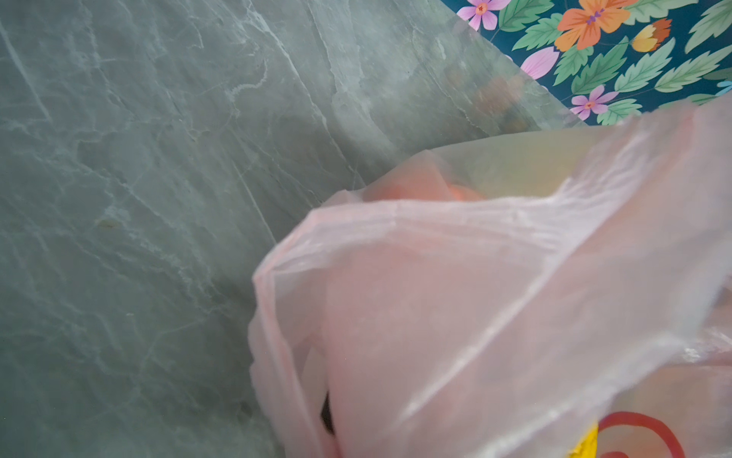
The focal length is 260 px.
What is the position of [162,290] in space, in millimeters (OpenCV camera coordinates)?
(-89, 26, 120)

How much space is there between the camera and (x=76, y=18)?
0.440ft

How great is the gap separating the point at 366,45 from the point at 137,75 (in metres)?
0.173

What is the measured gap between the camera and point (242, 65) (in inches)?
6.64

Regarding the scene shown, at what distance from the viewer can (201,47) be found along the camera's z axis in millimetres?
160

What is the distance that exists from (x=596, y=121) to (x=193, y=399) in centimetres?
63.6

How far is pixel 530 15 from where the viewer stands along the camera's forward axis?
33.2 centimetres

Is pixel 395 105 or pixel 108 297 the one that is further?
pixel 395 105

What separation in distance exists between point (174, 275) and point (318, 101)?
141mm

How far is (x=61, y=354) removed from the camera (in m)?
0.101

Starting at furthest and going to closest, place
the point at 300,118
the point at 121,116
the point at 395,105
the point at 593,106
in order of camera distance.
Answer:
the point at 593,106, the point at 395,105, the point at 300,118, the point at 121,116

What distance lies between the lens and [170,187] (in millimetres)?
133

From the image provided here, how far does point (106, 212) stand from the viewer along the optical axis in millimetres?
119

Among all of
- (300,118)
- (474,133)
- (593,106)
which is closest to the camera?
(300,118)

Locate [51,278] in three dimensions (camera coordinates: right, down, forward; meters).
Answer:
(-0.125, 0.018, 0.106)

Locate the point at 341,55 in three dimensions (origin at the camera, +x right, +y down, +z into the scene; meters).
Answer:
(-0.009, -0.135, 0.210)

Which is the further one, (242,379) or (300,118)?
(300,118)

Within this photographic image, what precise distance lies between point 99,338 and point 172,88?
0.408 feet

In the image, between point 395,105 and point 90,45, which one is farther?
point 395,105

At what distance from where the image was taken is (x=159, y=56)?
0.483ft

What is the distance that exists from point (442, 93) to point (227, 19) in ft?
0.636

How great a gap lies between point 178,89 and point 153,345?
0.424 feet

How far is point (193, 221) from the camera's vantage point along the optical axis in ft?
0.437
